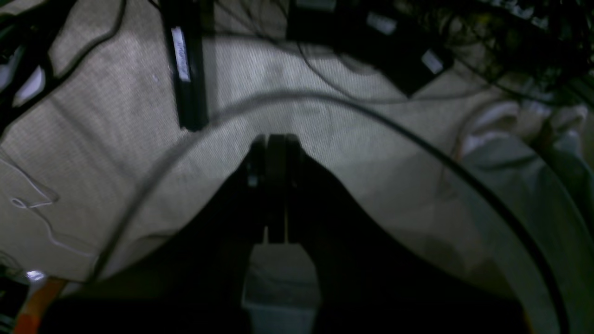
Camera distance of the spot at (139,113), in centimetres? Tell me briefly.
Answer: The camera sees the spot at (139,113) at a depth of 17.6 centimetres.
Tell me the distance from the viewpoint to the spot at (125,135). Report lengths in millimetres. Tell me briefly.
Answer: The z-distance from the camera to the spot at (125,135) is 185 millimetres.
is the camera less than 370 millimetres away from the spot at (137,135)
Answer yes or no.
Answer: yes
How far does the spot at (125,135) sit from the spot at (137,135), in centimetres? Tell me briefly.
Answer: Taking depth into account, the spot at (137,135) and the spot at (125,135) are 0.8 centimetres apart.
